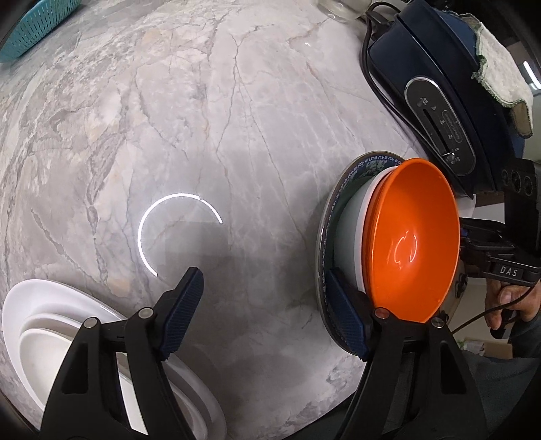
Let me know the depth of point (x=195, y=88). Use inches.
=> Estimated at 5.5 inches.
please estimate depth for point (x=341, y=217)
Use inches.
=> Point (x=341, y=217) sits about 4.3 inches away.
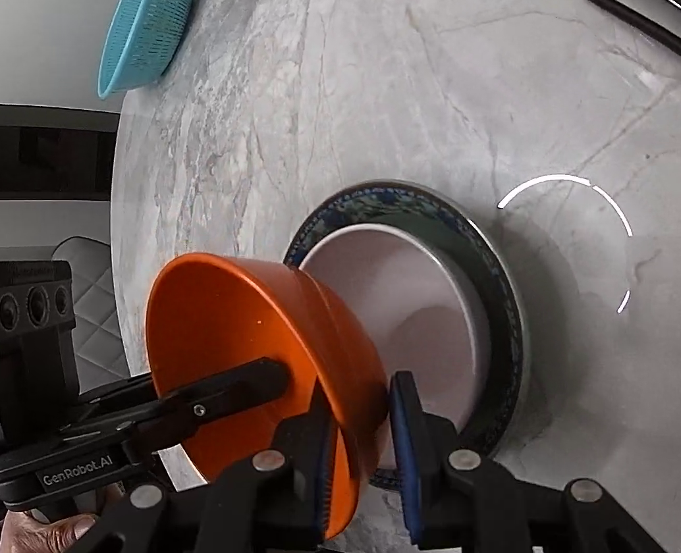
Let me know the depth of point (x=281, y=248). Use inches.
=> Estimated at 11.9 inches.
please estimate depth for point (x=377, y=540)
Use inches.
=> Point (x=377, y=540) sits about 9.5 inches away.
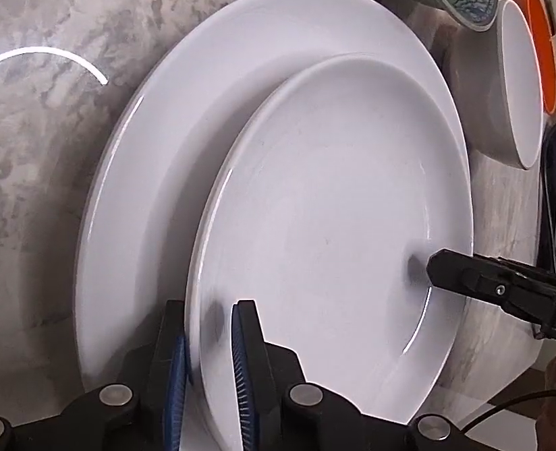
Let me know the depth of point (x=44, y=200). Use inches.
=> Estimated at 4.3 inches.
please estimate depth for point (x=399, y=266)
Use inches.
=> Point (x=399, y=266) sits about 7.7 inches away.
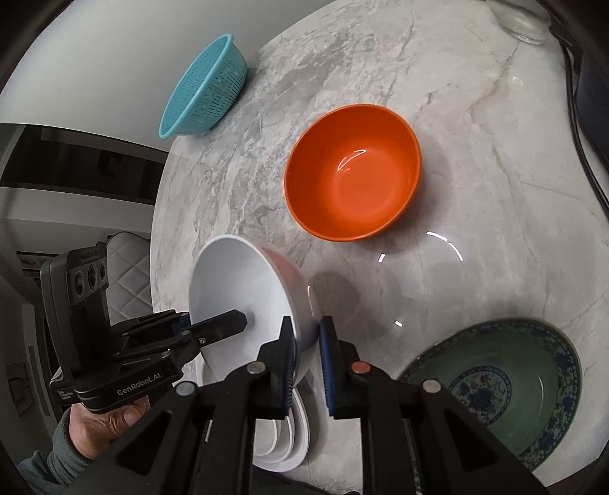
Let me know the depth of point (x=447, y=151). Use inches.
=> Estimated at 5.8 inches.
please estimate depth for point (x=138, y=251)
Use inches.
=> Point (x=138, y=251) sits about 28.5 inches away.
